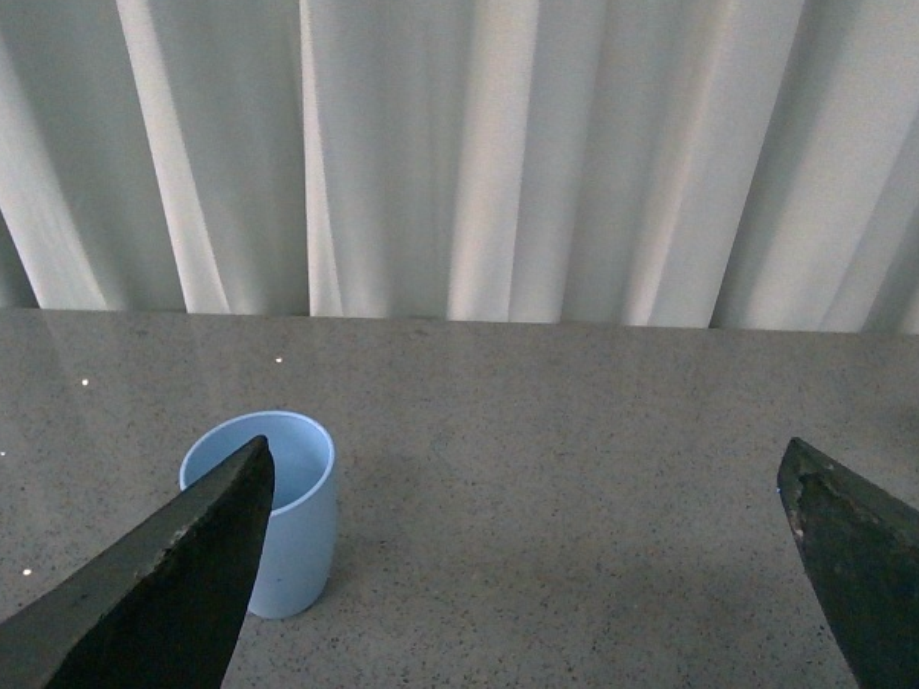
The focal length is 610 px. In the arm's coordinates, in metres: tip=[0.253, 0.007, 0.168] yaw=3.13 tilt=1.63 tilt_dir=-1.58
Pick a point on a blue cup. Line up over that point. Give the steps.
Blue cup: at (293, 514)
Going straight down, the gripper lands: below the picture
Offset right in the picture ≈ -0.088 m
Offset up in the picture ≈ 0.146 m
Picture right, in the arm's axes = (cos(yaw), sin(yaw)) = (cos(3.13), sin(3.13)) = (-1.000, 0.012)
Picture up, in the arm's axes = (-sin(yaw), cos(yaw)) = (-0.012, -1.000)
Move = offset right · picture right + offset up · picture up = -0.088 · (-1.000, 0.012) + 0.146 · (-0.012, -1.000) = (0.086, -0.147) m
Goal = tip + move = (0.253, 0.007) + (0.086, -0.147) = (0.339, -0.140) m
Distance to move = √(0.086² + (-0.147)²) = 0.170 m
Lined up before moving (within 0.02 m)? 0.170 ≥ 0.02, so no
